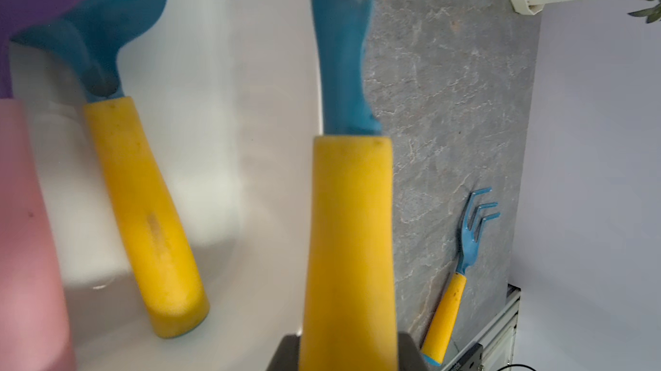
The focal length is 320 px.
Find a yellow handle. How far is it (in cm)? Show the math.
Pixel: (150, 228)
Edges: (106, 100), (186, 331)
Span in the image = sqrt((186 - 106)**2 + (331 - 100)**2) = 244 px
Actual span ~ 9.8 cm
Depth = focal length * actual span / span in the image = 320 * 9.8 / 244 = 12.9 cm
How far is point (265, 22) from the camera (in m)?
0.15
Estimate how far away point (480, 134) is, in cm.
42.2
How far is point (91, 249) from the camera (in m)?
0.14
